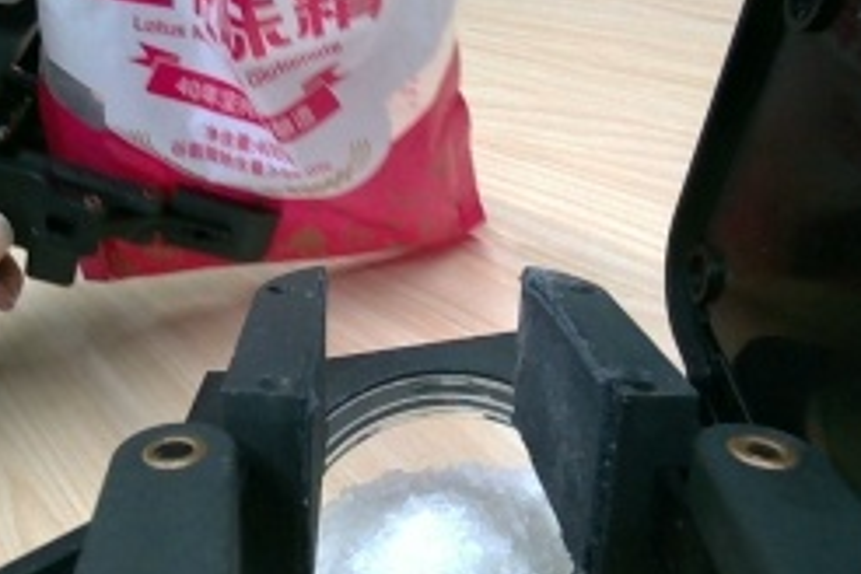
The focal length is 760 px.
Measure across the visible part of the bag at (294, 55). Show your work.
Physical size ≈ 12.8 cm
Opposite edges: (42, 67), (458, 48)
Size in the image = sqrt((458 - 42)^2 + (67 - 48)^2) = 416 px
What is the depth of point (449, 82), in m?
0.243
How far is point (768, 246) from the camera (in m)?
0.113
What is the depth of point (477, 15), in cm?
49.3
